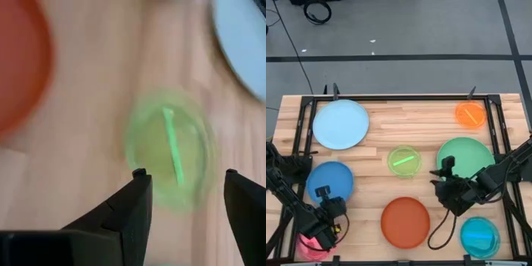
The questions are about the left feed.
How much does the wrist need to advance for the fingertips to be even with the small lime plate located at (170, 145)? 7.9 in.
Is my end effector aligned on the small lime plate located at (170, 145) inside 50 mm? No.
